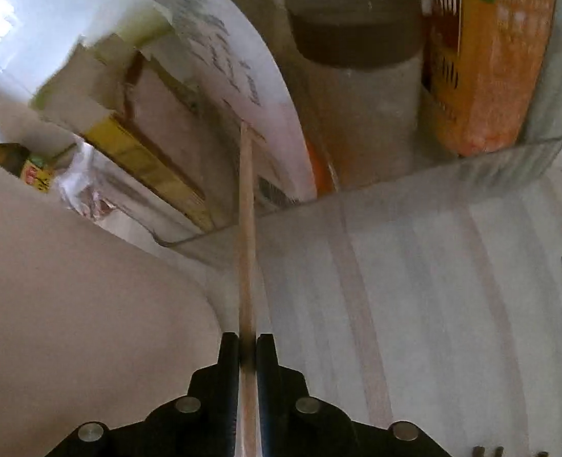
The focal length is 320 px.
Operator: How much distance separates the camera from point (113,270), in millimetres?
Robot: approx. 111 mm
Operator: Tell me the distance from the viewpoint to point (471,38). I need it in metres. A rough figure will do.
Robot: approx. 0.10 m
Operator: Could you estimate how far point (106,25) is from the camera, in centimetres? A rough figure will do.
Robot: approx. 16 cm
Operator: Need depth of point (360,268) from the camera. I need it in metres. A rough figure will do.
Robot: approx. 0.18 m
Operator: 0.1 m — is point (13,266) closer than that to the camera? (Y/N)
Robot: Y
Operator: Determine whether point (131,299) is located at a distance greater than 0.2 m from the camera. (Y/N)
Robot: N
